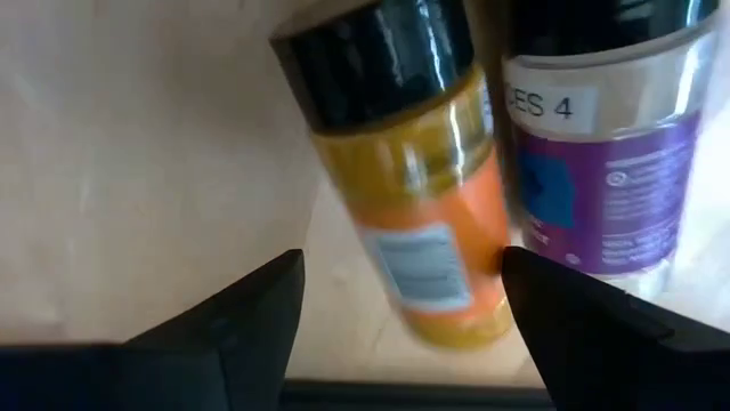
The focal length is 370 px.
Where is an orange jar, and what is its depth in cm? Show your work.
Pixel: (416, 194)
Edge pixels: (341, 199), (493, 134)
Apparent size = sqrt((493 - 341)^2 + (199 - 134)^2) = 165 px
Actual size: about 4.1 cm
Distance = focal length * actual size / apparent size = 370 * 4.1 / 165 = 9.2 cm
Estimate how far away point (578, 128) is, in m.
0.088
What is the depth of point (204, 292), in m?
0.148
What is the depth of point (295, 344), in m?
0.171
